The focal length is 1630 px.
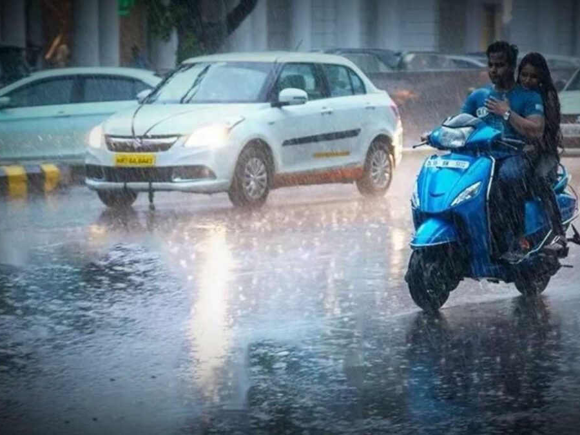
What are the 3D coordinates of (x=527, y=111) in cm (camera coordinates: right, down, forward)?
(140, -62, 958)

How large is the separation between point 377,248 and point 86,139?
6903 mm

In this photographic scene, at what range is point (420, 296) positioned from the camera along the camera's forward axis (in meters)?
9.39

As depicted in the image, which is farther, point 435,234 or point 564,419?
point 435,234

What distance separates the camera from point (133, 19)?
39794 mm

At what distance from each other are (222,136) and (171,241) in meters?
2.68

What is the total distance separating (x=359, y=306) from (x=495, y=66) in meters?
1.65

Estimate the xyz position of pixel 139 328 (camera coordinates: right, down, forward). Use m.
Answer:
(-0.83, 0.62, 8.99)

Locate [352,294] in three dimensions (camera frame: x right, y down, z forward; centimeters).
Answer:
(39, 49, 1030)

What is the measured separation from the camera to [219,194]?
58.7ft

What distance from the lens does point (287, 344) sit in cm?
849

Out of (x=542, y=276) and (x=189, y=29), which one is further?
(x=189, y=29)

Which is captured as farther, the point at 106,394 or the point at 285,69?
the point at 285,69

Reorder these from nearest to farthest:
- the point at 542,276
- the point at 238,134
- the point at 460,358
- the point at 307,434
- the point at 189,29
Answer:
1. the point at 307,434
2. the point at 460,358
3. the point at 542,276
4. the point at 238,134
5. the point at 189,29

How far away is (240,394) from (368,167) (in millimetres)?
10566

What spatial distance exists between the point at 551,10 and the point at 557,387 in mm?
49705

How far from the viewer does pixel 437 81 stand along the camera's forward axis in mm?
29695

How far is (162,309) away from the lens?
971cm

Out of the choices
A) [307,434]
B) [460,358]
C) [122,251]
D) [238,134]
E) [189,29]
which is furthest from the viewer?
[189,29]

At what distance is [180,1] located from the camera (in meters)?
27.1

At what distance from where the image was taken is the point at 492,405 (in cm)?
695

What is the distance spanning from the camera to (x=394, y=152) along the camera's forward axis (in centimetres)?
1812

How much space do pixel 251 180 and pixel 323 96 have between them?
68.6 inches
